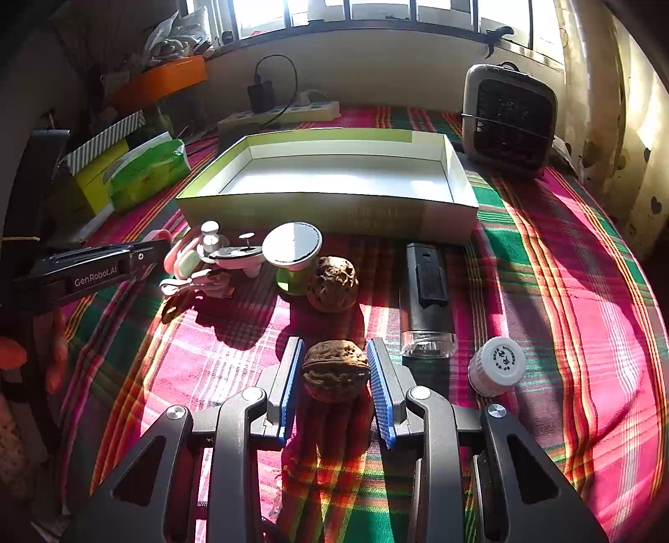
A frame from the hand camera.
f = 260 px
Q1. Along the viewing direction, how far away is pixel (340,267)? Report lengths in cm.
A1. 13.4 cm.

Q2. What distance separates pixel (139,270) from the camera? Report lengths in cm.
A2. 17.1 cm.

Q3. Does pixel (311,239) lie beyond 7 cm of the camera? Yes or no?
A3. Yes.

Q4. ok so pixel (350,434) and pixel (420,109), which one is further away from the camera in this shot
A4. Pixel (420,109).

